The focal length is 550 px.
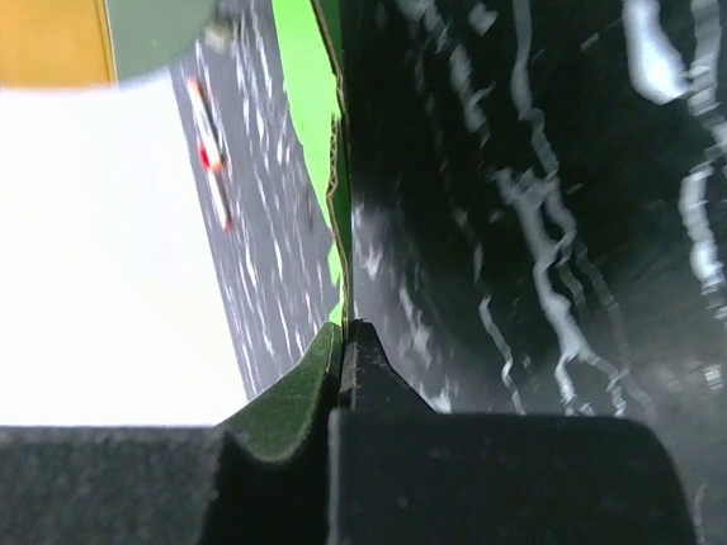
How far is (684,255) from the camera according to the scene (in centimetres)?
12.3

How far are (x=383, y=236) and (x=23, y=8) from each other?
0.27m

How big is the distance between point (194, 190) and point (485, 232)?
731 millimetres

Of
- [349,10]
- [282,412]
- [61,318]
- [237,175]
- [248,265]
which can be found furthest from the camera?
[61,318]

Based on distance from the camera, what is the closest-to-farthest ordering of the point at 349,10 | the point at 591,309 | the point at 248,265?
the point at 591,309 < the point at 349,10 < the point at 248,265

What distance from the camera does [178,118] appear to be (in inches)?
33.58

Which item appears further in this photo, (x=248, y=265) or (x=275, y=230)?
(x=248, y=265)

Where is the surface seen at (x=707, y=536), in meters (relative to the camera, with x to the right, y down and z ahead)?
(0.085, 0.065, 0.133)

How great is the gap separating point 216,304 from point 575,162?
0.75m

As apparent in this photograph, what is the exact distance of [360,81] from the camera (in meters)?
0.26

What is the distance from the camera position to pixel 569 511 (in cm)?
3.0

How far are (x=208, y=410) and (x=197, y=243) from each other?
0.820 feet

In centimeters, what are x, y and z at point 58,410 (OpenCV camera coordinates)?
(-41.5, 18.8, 75.6)

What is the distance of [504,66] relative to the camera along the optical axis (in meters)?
0.17

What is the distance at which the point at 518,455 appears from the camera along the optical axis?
0.03 m

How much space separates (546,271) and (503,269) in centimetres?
2.1

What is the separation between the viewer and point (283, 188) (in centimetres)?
40.8

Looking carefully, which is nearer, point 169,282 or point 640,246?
point 640,246

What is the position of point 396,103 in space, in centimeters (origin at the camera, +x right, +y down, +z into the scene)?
(1.4, -7.1, 23.0)

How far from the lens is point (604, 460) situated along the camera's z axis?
0.03 metres

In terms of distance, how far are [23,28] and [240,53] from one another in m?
0.15

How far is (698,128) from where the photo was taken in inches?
4.49

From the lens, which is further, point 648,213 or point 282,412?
point 648,213
